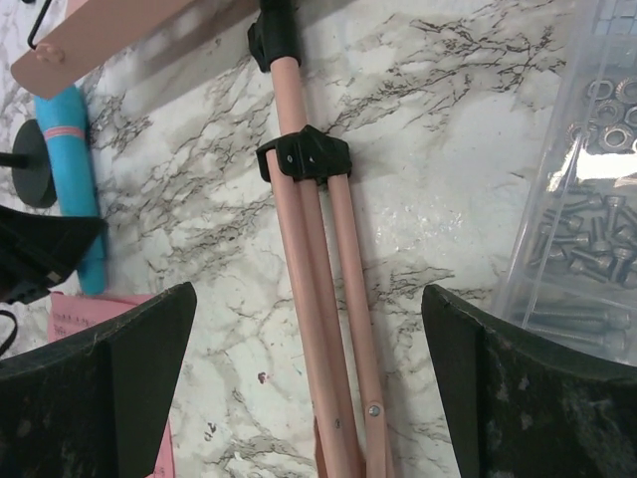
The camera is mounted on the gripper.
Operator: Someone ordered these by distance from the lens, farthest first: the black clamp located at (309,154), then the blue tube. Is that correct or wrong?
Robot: wrong
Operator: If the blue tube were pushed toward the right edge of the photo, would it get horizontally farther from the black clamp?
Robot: no
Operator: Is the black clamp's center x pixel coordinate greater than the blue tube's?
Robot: yes
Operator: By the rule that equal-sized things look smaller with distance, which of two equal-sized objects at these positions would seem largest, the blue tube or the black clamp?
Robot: the black clamp
